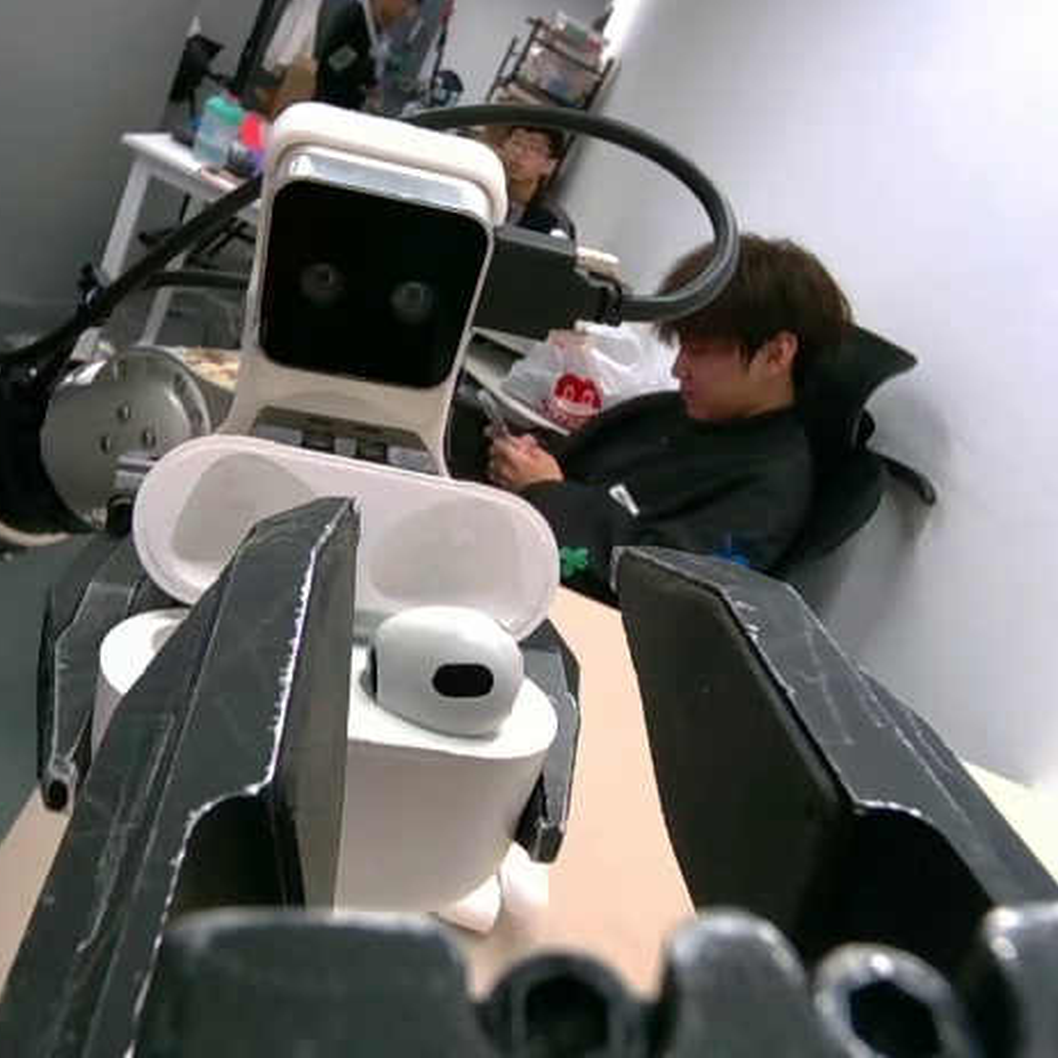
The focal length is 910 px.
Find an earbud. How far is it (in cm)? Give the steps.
Position in the image: (446, 668)
Edges: (370, 650), (520, 687)
Span in pixels = √((520 - 370)² + (687 - 650)²) = 154 px
True span ≈ 2.0 cm
Distance = focal length × true span / span in pixels = 910 × 2.0 / 154 = 11.8 cm
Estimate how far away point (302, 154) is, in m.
0.154
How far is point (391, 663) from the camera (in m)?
0.116
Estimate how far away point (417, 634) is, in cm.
11.8
